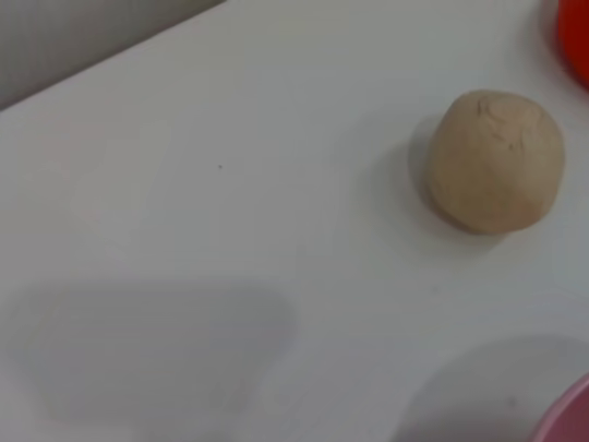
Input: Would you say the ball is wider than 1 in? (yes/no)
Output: yes
